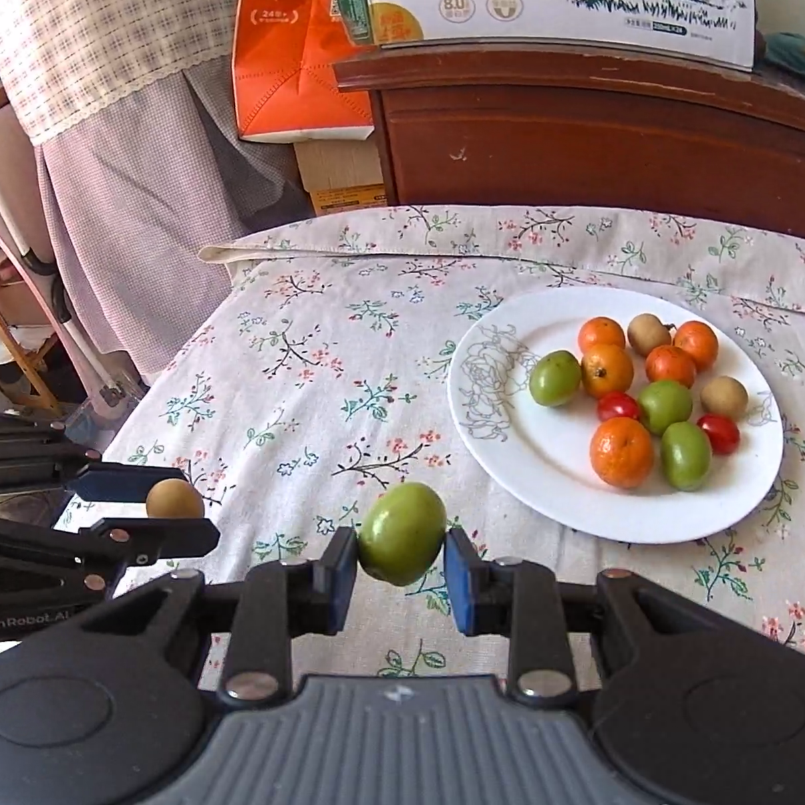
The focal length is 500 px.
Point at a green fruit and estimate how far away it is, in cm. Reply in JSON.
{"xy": [402, 533], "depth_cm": 13.6}
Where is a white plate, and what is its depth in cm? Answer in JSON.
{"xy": [550, 471], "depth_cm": 24.0}
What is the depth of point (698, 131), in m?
0.298
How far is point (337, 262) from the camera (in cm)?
42.9
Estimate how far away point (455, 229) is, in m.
0.399
